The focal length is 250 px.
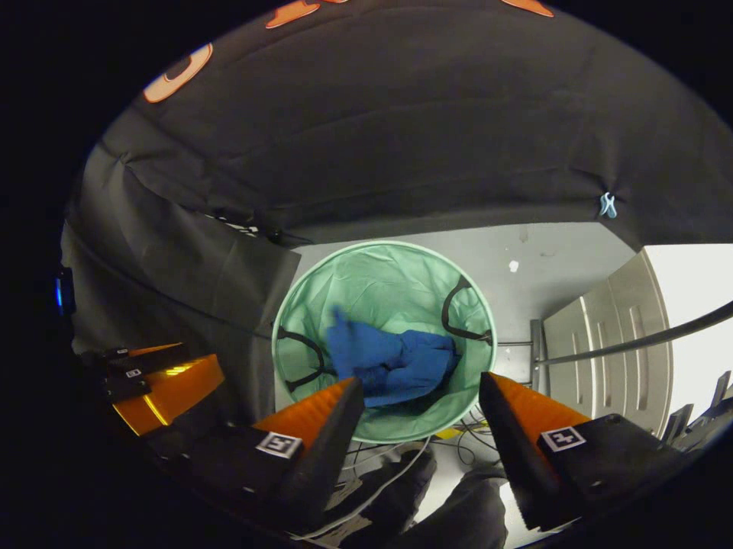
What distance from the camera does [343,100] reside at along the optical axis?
0.437 metres

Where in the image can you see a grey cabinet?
[607, 343]

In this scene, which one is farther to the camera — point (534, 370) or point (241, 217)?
point (241, 217)

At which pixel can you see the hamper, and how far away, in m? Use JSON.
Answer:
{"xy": [382, 278], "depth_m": 0.569}

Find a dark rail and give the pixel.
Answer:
[657,336]

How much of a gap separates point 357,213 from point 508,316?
710 millimetres

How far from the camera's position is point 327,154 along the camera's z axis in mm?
617

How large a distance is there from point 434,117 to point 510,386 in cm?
64.9

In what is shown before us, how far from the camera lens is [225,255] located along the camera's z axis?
2.813 ft

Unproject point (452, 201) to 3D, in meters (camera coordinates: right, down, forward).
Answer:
(0.297, -0.299, 0.801)

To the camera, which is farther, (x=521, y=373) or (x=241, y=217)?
(x=241, y=217)

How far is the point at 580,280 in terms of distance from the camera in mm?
699

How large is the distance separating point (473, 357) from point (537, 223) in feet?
2.765

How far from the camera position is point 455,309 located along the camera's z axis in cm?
44.7

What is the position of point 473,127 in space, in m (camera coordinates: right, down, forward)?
(0.258, -0.450, 0.494)

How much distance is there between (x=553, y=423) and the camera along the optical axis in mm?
62

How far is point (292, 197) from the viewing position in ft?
2.632

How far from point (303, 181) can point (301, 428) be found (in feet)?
2.564

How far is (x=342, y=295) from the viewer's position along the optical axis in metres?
0.564

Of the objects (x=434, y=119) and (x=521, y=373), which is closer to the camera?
(x=434, y=119)
